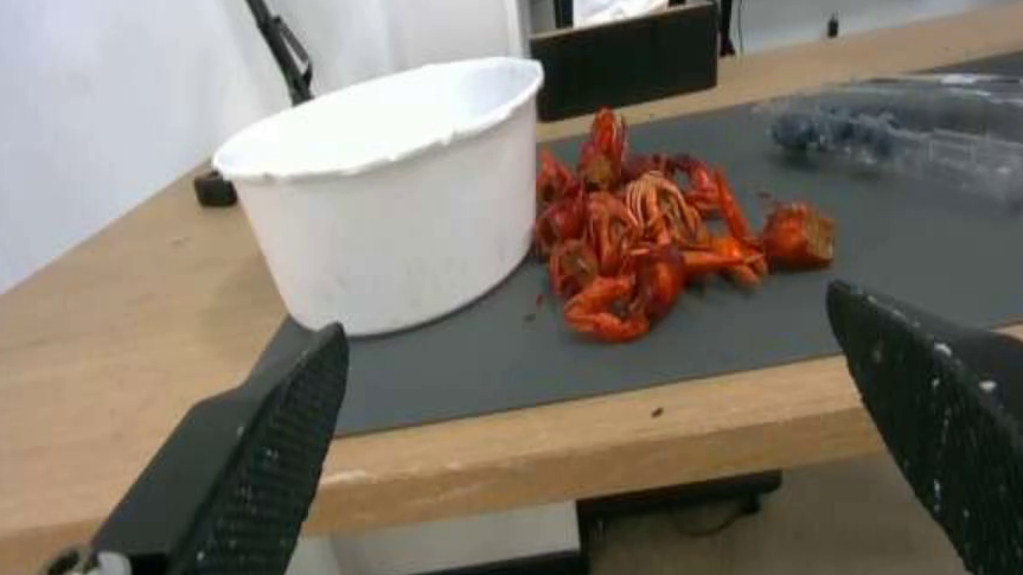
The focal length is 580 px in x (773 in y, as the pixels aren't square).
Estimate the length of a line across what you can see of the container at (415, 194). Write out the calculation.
True size ≈ 18.1 cm
Edges: (259, 246), (534, 155)
Size in pixels = sqrt((534 - 259)^2 + (246 - 155)^2) = 290 px
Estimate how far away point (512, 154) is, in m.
0.361
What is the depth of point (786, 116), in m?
0.474
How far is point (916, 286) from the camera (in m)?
0.305
